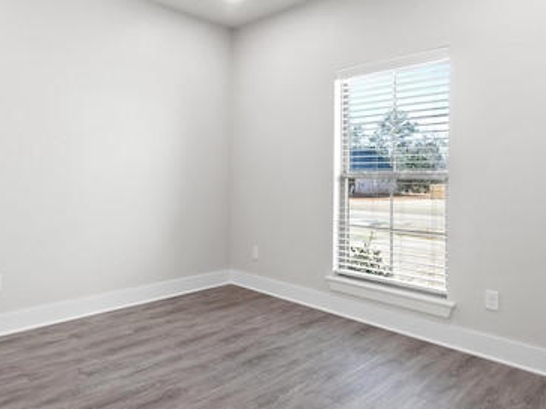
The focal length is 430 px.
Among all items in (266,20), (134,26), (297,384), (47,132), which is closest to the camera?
(297,384)

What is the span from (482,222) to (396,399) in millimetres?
1376

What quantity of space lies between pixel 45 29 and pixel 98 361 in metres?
2.51

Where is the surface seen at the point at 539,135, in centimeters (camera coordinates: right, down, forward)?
(162, -45, 298)

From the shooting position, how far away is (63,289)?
10.8 ft

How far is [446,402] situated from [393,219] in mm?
1466

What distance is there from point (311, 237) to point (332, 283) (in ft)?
1.49

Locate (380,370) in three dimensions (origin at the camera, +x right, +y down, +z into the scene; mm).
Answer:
(627, 1018, 2880)

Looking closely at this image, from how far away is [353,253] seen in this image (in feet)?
12.9

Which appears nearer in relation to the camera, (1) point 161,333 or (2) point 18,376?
(2) point 18,376

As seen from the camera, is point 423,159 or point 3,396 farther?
point 423,159

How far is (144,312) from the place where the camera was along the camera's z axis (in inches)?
144

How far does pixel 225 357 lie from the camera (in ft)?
9.49

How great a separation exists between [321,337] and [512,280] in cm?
130

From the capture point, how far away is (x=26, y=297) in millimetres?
3057

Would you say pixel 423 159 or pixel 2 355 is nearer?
pixel 2 355

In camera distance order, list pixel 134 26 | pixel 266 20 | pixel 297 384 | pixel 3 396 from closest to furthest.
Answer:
1. pixel 3 396
2. pixel 297 384
3. pixel 134 26
4. pixel 266 20

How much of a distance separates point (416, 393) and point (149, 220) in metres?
2.50

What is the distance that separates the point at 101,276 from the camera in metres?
3.55

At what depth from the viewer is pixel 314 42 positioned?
398 cm

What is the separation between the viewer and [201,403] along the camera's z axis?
2299mm

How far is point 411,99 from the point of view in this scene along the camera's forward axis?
3.51 m

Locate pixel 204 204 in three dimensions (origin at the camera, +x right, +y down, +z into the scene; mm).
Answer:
(-744, -5, 4473)
